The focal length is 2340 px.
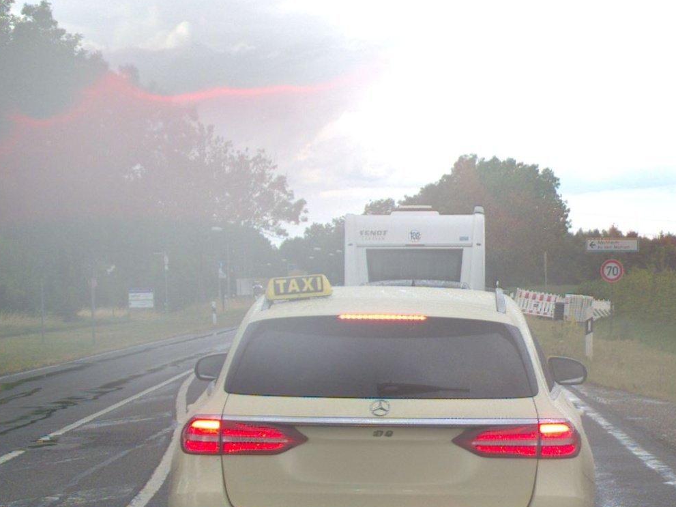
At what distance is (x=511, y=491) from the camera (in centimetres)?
922

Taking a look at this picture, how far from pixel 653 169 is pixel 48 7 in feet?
81.7

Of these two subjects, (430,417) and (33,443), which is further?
(33,443)

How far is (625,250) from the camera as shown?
6183 centimetres

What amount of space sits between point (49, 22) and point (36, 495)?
6316 cm

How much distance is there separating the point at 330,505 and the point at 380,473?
0.23 metres

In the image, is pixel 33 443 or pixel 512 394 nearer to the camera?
pixel 512 394

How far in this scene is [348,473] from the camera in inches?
366

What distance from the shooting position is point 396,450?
9253 millimetres

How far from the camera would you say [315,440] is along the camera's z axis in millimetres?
9260

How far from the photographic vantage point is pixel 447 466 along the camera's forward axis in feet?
30.3

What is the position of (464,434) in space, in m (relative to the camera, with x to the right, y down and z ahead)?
(0.50, 0.71, 9.26)

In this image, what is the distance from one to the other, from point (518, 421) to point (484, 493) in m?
0.32

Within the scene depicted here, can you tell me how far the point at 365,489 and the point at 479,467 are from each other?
459mm

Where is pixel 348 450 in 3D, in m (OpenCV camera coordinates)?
(0.04, 0.78, 9.29)

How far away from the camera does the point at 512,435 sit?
9.19 metres

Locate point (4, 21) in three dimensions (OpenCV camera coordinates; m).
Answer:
(-10.98, -7.59, 77.75)

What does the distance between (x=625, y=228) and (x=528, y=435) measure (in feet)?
174

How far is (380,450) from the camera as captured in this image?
9242 mm

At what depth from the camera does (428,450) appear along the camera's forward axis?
9210 mm
